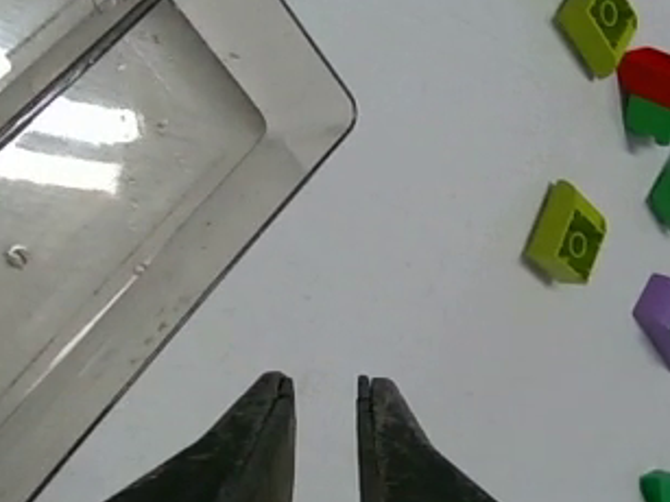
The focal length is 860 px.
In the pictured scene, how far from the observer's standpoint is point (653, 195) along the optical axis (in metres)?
0.524

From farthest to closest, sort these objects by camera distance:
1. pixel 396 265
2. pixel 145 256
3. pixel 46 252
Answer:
pixel 396 265 → pixel 145 256 → pixel 46 252

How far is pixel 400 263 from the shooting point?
0.407 meters

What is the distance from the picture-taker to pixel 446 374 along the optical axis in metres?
0.427

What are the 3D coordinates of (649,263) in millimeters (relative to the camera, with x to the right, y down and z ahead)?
(196, 8, 528)

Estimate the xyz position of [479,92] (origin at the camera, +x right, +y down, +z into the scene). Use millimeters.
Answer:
(73, -79, 436)

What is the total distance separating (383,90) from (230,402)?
158 mm

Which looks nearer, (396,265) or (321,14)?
(321,14)

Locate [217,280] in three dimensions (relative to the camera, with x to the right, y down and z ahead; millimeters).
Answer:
(-39, 10, 283)

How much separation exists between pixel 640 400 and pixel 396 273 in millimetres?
219

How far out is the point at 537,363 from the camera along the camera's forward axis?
46.9cm

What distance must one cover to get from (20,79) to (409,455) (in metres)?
0.247

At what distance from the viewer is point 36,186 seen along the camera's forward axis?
0.306 meters

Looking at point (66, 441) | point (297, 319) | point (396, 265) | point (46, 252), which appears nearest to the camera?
point (66, 441)

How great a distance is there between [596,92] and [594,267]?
0.329 ft

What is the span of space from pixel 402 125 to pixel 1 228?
18.9 centimetres

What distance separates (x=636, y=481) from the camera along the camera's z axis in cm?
52.8

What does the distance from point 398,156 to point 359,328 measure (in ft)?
0.273

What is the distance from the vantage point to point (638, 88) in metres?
0.495

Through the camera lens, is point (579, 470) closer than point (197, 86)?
No

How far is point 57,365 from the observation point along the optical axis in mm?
311

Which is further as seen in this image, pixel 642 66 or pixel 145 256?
pixel 642 66

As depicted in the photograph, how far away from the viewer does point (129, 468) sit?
1.076 feet
